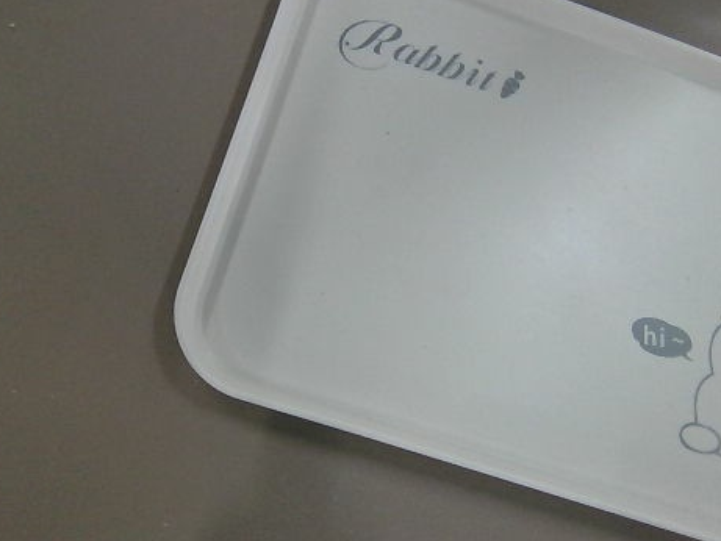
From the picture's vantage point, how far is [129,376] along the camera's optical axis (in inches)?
10.89

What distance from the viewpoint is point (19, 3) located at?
0.306 meters

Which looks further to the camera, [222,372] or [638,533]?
[638,533]

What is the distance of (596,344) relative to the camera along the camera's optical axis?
319 millimetres

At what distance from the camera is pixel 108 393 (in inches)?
10.77

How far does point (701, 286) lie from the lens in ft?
1.104

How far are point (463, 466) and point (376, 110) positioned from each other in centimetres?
15.7

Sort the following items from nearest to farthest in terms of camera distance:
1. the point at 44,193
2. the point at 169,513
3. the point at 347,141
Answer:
the point at 169,513 → the point at 44,193 → the point at 347,141

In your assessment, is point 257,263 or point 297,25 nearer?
point 257,263

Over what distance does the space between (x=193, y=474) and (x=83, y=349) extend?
0.064 metres

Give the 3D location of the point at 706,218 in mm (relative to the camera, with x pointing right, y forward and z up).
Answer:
(161, 346, 24)

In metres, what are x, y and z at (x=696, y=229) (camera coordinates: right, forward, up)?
(0.155, 0.344, 0.019)

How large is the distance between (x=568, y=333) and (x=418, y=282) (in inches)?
2.72

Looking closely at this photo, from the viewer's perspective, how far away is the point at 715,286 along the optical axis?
33.8cm

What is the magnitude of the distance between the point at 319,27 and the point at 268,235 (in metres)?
0.103

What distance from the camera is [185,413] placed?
0.277 meters

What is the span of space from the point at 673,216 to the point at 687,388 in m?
0.079

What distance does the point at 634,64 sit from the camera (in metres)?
0.360

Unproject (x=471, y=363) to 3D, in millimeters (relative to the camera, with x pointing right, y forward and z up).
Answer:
(46, 305, -39)

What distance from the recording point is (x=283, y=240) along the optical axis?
302 mm

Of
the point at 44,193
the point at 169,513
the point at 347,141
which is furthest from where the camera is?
the point at 347,141

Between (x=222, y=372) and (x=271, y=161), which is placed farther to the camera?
(x=271, y=161)

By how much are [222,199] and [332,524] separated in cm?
13.6
